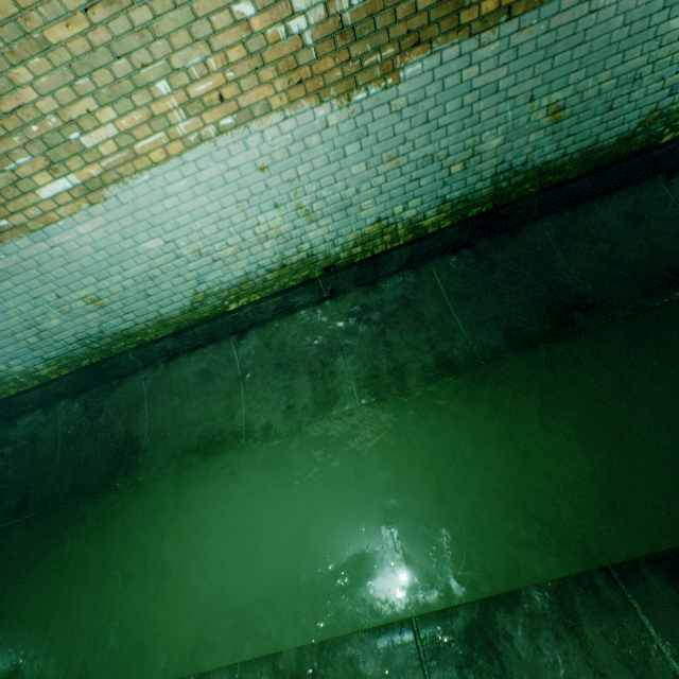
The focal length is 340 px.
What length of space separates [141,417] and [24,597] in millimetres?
1890

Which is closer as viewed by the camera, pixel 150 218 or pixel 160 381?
pixel 150 218

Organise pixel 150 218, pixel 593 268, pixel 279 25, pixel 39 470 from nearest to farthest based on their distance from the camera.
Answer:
pixel 279 25 < pixel 150 218 < pixel 593 268 < pixel 39 470

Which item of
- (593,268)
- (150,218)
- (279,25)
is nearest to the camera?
(279,25)

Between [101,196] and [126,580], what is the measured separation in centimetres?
346

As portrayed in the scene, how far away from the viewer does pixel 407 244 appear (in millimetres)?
3820

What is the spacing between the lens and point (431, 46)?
2639 millimetres

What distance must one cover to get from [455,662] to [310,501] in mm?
1473

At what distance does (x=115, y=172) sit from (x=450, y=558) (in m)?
4.04

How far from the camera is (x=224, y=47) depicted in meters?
2.41

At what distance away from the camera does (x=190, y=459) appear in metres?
3.59

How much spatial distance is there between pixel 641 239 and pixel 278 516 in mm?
4492

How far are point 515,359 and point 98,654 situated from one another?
14.5 ft

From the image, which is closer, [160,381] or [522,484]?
[522,484]

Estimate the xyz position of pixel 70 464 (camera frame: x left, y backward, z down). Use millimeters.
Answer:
(3215, -4059, 1490)

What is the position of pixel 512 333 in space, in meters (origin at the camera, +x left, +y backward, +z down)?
(-1.70, -3.33, -0.06)

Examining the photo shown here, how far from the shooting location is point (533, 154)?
3402mm

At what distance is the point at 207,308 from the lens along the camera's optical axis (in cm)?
402

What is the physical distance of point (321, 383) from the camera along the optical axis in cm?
366

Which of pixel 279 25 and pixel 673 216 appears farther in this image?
pixel 673 216

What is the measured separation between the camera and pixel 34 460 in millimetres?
4246

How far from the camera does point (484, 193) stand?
361 cm

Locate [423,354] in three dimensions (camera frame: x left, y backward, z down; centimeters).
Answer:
(-87, -349, 16)
